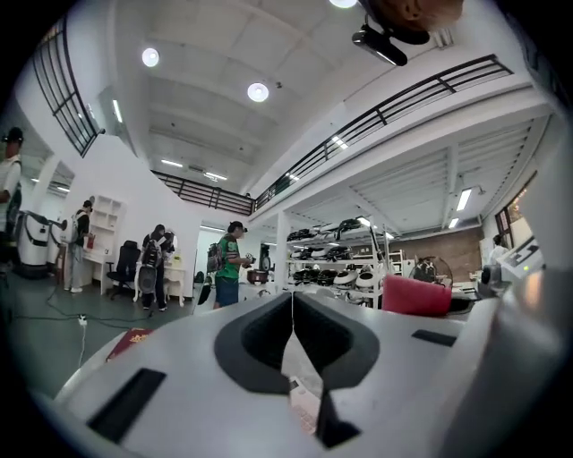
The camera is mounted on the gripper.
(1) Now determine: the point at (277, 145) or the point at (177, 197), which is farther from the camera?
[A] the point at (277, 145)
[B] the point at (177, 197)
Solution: A
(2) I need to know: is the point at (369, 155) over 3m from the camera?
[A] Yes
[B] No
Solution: B
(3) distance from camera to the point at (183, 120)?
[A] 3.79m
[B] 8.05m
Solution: A
